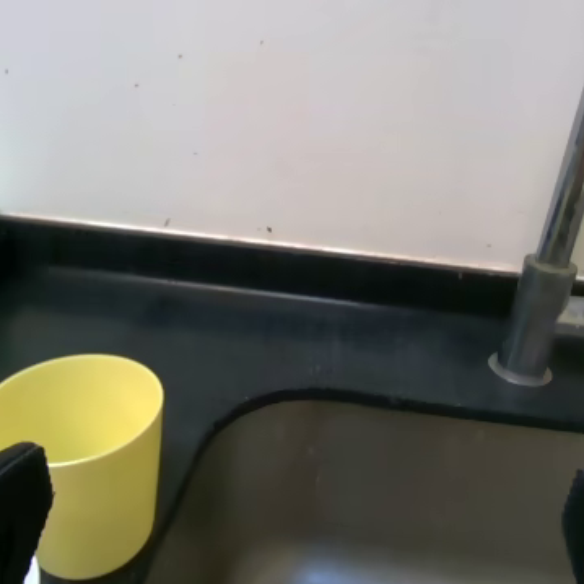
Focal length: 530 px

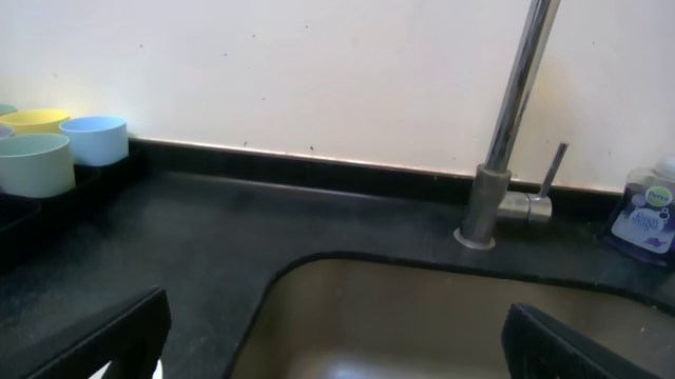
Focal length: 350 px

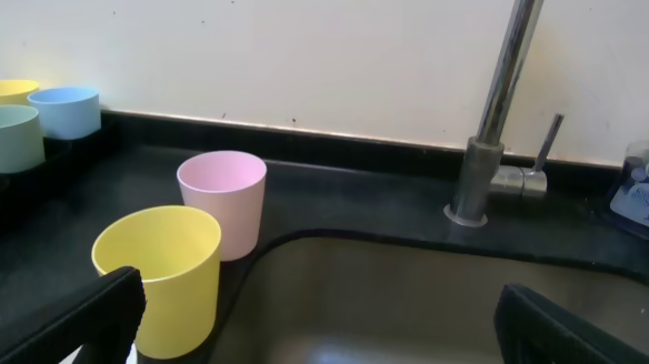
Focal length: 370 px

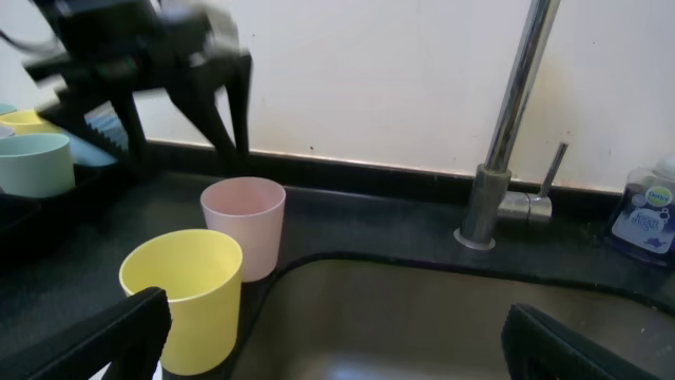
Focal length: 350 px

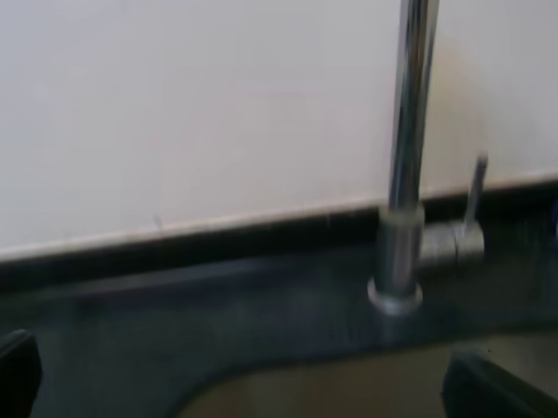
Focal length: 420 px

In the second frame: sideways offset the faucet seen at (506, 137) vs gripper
Right 17.1 cm.

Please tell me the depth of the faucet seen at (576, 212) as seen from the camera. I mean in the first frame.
35.6 cm.

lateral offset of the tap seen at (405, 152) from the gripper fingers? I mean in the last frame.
Right 11.8 cm.

